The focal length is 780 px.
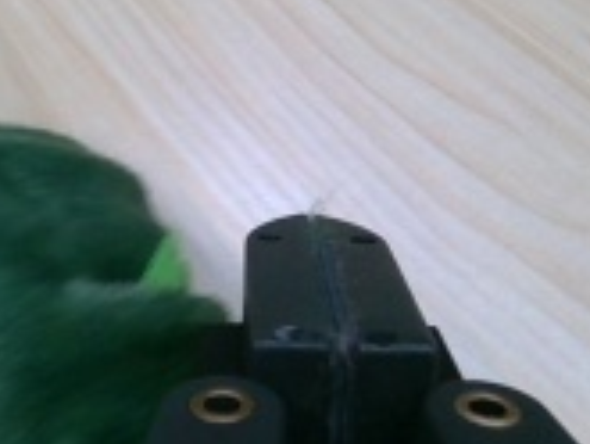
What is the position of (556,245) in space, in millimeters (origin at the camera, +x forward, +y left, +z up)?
(220, -71, -6)

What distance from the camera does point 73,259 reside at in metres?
0.137

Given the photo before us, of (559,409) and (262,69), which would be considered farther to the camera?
(262,69)

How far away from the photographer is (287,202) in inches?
8.94

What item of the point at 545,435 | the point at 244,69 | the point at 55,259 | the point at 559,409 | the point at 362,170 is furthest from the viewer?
the point at 244,69

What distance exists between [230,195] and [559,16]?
0.129m

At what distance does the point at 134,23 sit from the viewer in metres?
0.265

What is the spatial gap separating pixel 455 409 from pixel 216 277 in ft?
0.481

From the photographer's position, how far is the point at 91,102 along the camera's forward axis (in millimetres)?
246

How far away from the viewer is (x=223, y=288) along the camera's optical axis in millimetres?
211

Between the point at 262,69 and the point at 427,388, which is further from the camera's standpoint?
the point at 262,69

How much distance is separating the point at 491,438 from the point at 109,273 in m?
0.086

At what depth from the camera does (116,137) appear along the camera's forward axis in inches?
9.38

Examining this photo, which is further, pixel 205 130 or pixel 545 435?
pixel 205 130

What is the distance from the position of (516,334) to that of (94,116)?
14.1 centimetres

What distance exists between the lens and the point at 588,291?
21.3cm

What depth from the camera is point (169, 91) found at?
9.79 inches

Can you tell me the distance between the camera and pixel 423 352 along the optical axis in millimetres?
77

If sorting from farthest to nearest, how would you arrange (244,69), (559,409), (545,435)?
(244,69)
(559,409)
(545,435)

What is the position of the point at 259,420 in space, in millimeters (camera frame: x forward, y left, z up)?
(67, 3, -17)

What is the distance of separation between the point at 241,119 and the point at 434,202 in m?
0.064

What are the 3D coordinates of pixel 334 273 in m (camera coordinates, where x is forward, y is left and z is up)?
(0.092, -0.004, -0.006)

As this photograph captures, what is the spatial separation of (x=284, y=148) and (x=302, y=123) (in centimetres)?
1.1
